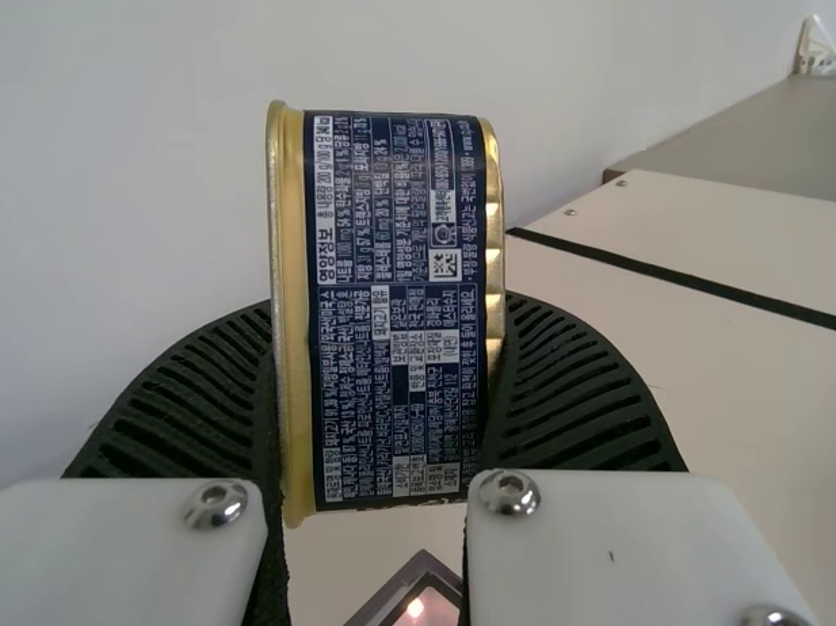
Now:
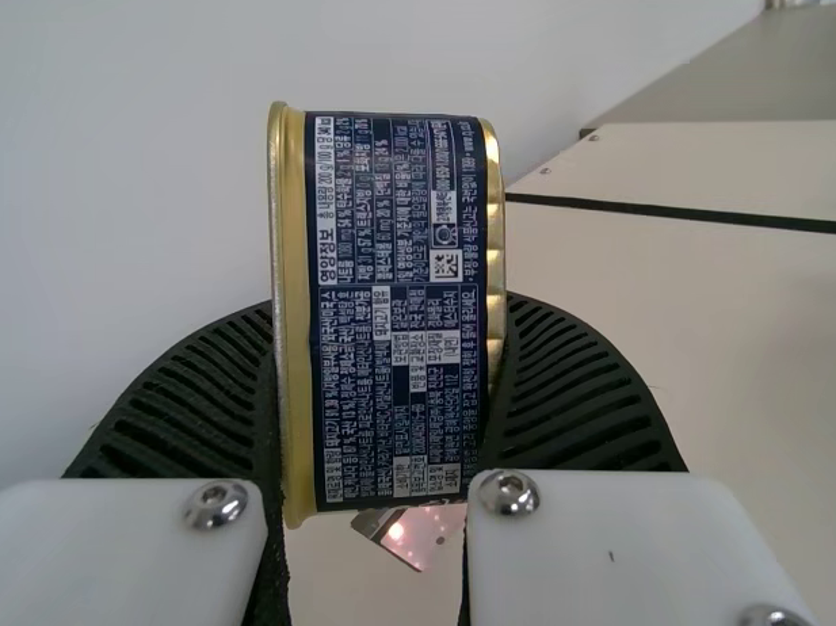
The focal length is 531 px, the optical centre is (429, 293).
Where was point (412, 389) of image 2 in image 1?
moved
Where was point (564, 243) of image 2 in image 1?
[587, 301]
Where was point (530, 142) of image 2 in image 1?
[553, 177]
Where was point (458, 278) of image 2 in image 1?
moved
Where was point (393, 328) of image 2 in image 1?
moved
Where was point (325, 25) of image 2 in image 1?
[365, 19]
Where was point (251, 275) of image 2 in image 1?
[237, 285]
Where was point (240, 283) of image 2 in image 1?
[224, 293]
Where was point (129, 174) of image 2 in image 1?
[114, 155]
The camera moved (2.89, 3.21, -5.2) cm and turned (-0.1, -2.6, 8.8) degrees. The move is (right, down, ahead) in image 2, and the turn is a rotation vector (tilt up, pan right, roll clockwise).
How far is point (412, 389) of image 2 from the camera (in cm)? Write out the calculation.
In image 1: it moved, so can't triangulate
Depth by eye: about 10.5 cm
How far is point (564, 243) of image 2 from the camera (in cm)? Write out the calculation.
In image 1: (587, 301)
Lens distortion: small
Corrected for the turn = (587, 301) rotated by (0.1, 2.6, -8.8) degrees = (613, 274)
Shift in x = 613 - 564 = 49 px
Pixels from centre = 613 - 429 = 184 px
Depth = (focal length * move right - pixels from centre * move ahead) / shift = (531 * 2.89 - 184 * (-5.2)) / 49 = (1534.59 - (-956.8)) / 49 = 2491.39 / 49 = 50.8 cm
